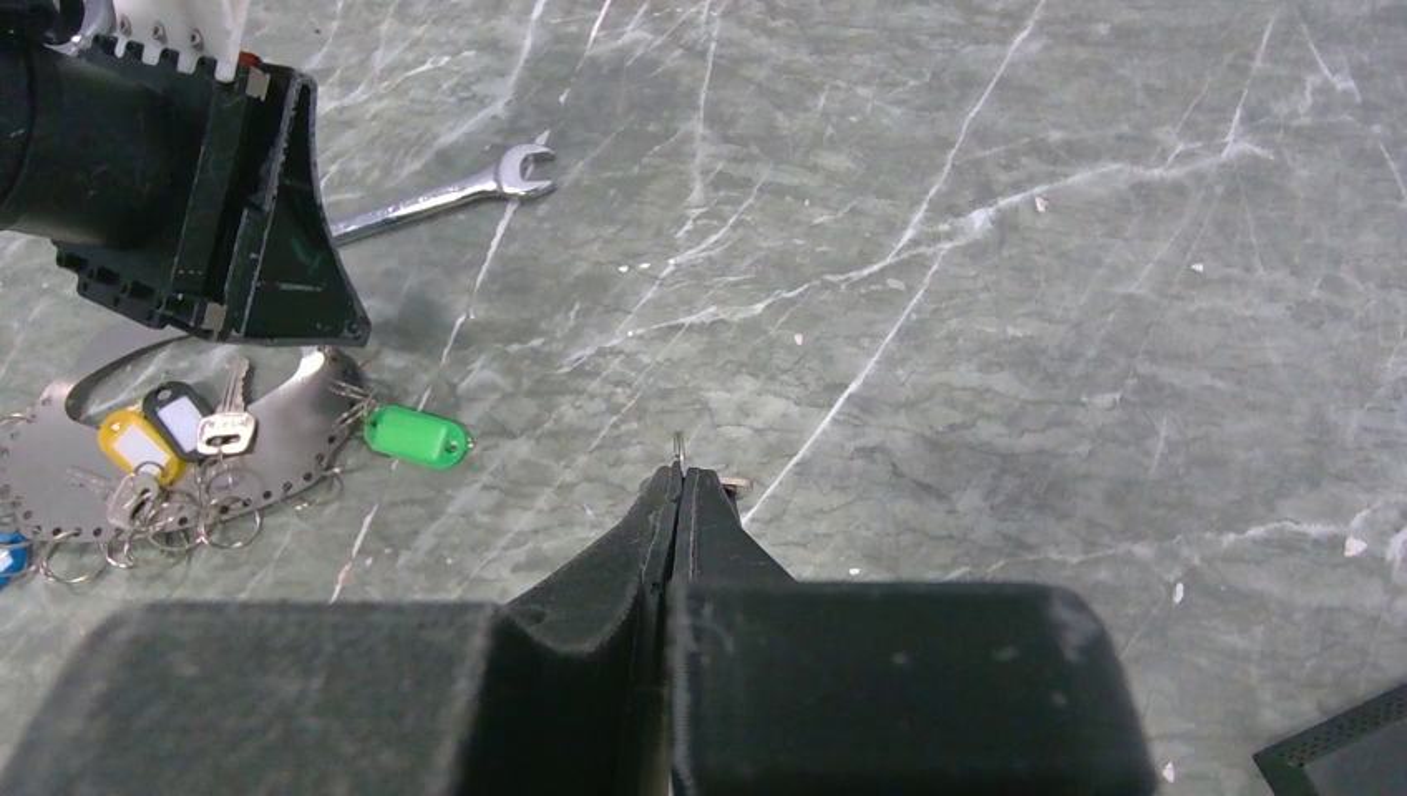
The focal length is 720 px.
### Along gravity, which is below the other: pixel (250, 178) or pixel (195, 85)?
Pixel (250, 178).

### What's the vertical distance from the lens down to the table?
309 millimetres.

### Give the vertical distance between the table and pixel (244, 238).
105 millimetres.

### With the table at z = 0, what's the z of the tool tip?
164 millimetres.

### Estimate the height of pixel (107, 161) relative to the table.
145 millimetres.

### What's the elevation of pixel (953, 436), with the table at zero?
0 millimetres.

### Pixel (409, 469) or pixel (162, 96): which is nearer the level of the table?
Pixel (409, 469).

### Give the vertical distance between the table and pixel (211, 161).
130 millimetres.

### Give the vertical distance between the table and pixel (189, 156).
132 millimetres.

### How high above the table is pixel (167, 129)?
136 millimetres.

